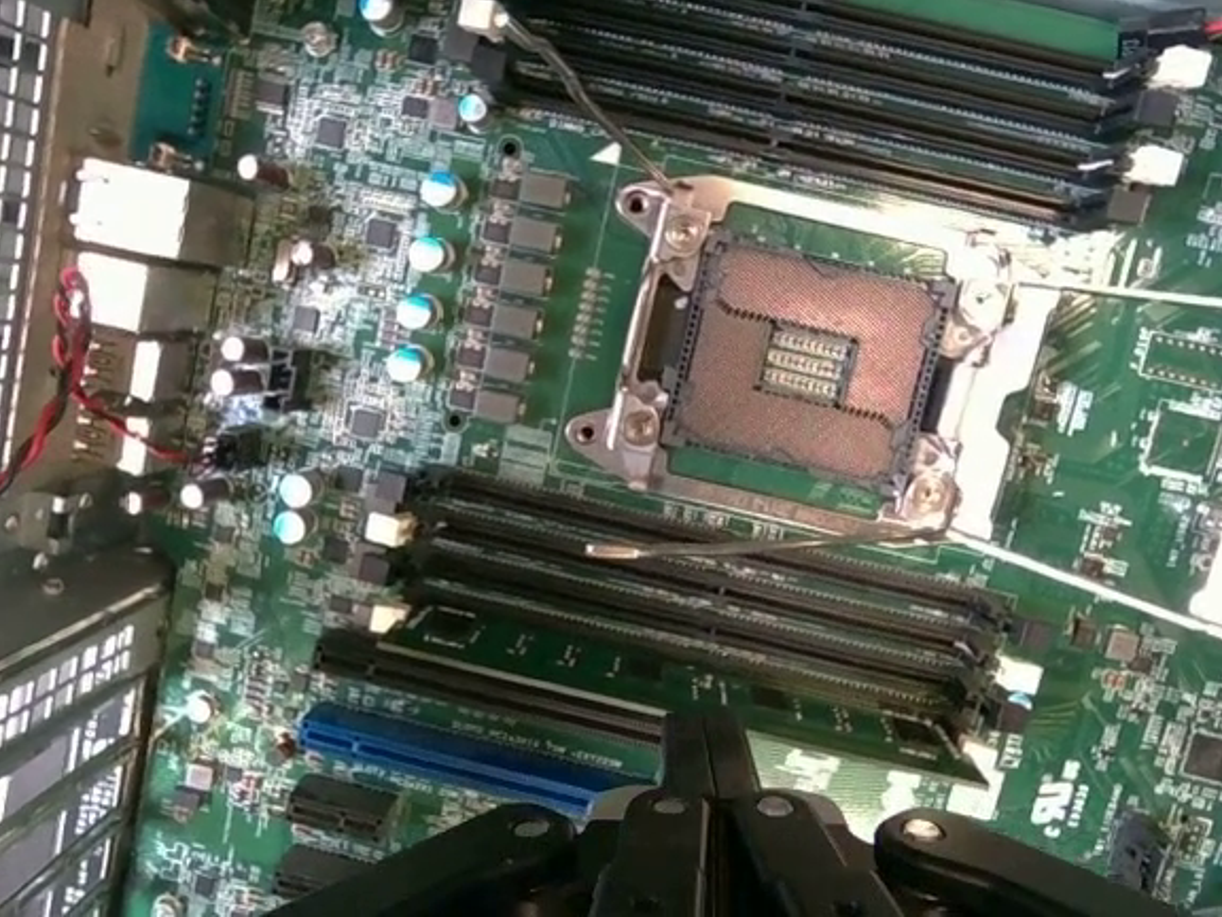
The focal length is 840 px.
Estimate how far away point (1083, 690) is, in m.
0.205
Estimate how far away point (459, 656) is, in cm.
18.1
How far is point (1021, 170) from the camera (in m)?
0.190
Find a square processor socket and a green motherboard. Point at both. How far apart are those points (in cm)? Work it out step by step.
Square processor socket: at (809, 355), depth ≈ 20.0 cm
Green motherboard: at (1148, 429), depth ≈ 19.8 cm
Gap across the image ≈ 8.3 cm
Depth gap = 20.0 − 19.8 = 0.2 cm
Distance = √(gap across the image² + depth gap²) = √(8.3² + 0.2²) = 8.3 cm
